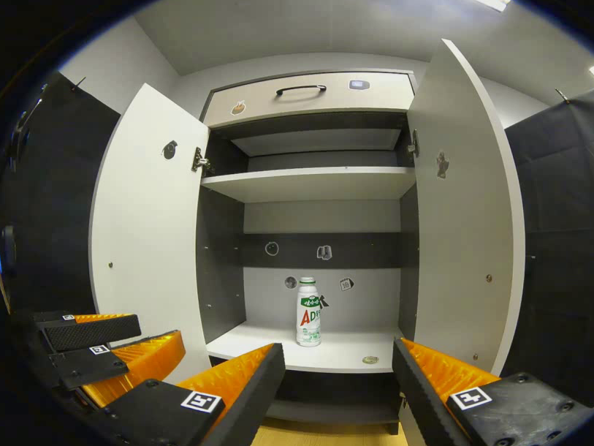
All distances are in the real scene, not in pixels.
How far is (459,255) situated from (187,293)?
48.6cm

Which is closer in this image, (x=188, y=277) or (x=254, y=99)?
(x=188, y=277)

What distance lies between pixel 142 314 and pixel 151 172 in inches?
10.60

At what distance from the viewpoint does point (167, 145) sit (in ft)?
1.238

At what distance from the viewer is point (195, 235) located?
1.562 ft

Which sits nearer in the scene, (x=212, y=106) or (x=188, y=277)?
(x=188, y=277)

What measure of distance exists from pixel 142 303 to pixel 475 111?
0.544 meters

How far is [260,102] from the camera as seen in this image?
0.491m

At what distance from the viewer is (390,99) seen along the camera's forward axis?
0.424m

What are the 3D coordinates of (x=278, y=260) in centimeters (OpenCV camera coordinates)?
(-5.9, 12.7, 69.1)

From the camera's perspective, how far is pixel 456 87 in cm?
18.7

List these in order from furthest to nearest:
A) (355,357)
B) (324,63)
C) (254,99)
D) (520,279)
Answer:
(324,63) → (254,99) → (355,357) → (520,279)

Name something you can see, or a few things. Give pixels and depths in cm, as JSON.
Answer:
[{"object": "small round disc", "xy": [370, 360], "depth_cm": 39.9}]

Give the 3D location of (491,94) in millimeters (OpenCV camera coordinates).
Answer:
(1368, -1164, 1017)

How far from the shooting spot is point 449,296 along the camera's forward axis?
9.45 inches

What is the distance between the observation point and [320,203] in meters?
0.690

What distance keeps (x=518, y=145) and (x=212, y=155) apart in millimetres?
1279

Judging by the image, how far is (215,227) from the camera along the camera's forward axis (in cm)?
57.6
